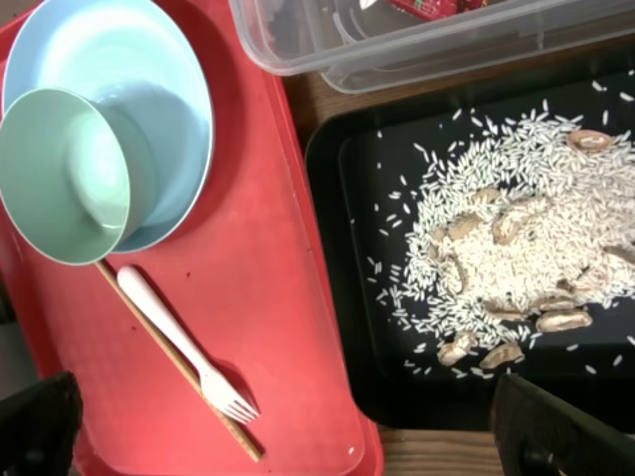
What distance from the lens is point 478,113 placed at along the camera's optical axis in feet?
0.804

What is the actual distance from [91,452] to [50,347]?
0.365 ft

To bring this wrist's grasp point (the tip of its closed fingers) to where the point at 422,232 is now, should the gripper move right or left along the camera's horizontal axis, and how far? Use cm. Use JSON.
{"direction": "right", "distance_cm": 7.1}

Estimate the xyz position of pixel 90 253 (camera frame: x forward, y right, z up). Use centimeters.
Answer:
(30.5, -16.7, -1.1)

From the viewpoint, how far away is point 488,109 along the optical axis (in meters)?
0.243

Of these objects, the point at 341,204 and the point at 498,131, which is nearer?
the point at 498,131

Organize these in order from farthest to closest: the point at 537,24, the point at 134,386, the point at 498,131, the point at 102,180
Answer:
the point at 134,386
the point at 102,180
the point at 498,131
the point at 537,24

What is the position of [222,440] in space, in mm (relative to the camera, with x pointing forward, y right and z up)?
(349, -78, -168)

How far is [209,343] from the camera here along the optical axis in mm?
332

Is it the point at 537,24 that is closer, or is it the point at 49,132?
the point at 537,24

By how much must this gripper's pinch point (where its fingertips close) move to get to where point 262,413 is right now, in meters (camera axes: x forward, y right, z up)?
(0.238, -0.036, -0.102)

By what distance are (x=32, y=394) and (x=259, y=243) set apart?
0.228 metres

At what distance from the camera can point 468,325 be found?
0.273m

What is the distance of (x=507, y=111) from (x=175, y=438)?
35.5 cm

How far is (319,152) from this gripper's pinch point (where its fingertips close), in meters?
0.174

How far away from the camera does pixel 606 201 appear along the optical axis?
0.235 m

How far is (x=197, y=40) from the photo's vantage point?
280mm

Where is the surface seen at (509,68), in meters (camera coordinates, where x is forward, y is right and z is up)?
(0.234, 0.102, 0.090)

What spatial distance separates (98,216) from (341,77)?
21.7 cm

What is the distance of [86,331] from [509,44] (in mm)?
382

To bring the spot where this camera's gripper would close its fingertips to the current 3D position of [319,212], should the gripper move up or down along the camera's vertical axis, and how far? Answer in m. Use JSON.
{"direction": "up", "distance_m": 0.049}

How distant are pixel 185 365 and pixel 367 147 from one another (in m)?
0.221

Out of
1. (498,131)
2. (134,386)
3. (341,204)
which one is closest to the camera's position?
(498,131)

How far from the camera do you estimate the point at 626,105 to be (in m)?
0.227

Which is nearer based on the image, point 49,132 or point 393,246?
point 393,246

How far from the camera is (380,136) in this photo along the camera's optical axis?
26.3cm

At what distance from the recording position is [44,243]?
0.982ft
